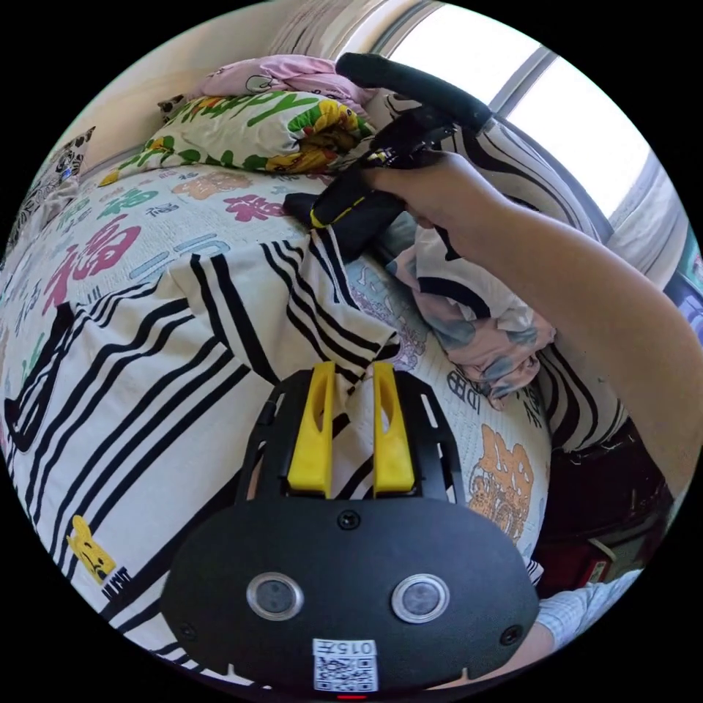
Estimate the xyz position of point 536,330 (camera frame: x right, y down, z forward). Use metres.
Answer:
(0.231, -0.035, 0.200)

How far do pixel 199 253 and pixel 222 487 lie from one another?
24.3 centimetres

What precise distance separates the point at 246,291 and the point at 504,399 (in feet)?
1.208

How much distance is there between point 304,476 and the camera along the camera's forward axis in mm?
62

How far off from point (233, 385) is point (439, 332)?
0.250m

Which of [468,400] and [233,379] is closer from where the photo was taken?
[233,379]

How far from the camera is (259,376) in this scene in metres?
0.149

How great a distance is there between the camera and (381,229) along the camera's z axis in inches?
11.93

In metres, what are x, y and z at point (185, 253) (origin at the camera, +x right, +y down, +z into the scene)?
(-0.202, -0.125, 0.173)

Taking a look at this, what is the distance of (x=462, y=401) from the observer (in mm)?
228

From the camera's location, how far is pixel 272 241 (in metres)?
0.242

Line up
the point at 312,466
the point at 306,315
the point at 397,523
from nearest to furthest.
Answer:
the point at 397,523 → the point at 312,466 → the point at 306,315

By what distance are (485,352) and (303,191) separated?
52.0 cm

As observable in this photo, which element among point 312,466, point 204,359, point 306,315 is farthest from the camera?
point 306,315

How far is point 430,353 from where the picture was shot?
0.805 ft

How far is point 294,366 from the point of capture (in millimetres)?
164

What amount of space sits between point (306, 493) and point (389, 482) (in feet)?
0.094

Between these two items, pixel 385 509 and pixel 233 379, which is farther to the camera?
pixel 233 379

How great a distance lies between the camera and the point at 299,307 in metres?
0.192

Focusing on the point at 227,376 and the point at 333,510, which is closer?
the point at 333,510

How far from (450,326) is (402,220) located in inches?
8.63

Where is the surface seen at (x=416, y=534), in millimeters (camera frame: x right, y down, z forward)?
(16, 46, 41)

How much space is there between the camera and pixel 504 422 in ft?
0.813
